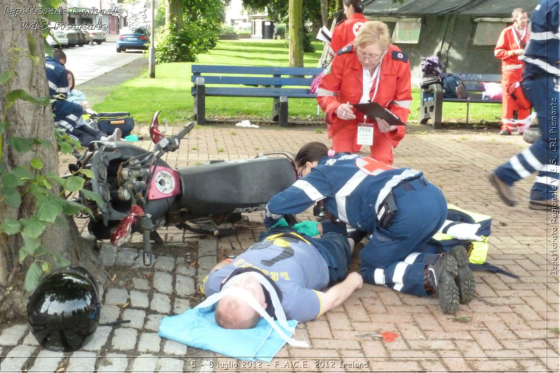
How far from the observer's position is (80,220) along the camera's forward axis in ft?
18.0

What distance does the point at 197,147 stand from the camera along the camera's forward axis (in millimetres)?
8898

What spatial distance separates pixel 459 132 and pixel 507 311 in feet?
26.8

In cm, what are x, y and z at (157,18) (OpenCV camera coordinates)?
(-874, -1202, 4244)

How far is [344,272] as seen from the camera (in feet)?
14.2

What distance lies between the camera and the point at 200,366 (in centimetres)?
322

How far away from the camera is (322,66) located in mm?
14016

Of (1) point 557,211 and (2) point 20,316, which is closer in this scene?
(2) point 20,316

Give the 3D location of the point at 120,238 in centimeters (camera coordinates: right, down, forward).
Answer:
(-102, 33, 380)

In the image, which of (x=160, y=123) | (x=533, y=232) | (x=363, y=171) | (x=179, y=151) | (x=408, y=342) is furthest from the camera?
(x=160, y=123)

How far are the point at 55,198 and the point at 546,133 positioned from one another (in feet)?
11.8

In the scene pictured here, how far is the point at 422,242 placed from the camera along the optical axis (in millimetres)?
4340

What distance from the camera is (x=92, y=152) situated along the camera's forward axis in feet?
13.9

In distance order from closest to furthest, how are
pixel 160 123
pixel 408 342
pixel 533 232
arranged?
pixel 408 342
pixel 533 232
pixel 160 123

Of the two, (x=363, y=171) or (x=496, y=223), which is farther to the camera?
(x=496, y=223)

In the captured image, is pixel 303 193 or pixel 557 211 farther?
pixel 557 211

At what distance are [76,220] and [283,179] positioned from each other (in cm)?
205

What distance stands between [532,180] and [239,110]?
685cm

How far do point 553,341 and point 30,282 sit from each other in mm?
2998

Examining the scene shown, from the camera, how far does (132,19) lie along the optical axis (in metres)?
23.9

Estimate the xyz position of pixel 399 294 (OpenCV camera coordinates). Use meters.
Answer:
(0.84, 0.76, 4.19)

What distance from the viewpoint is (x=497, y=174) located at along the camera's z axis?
4762mm

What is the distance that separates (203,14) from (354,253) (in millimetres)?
38733
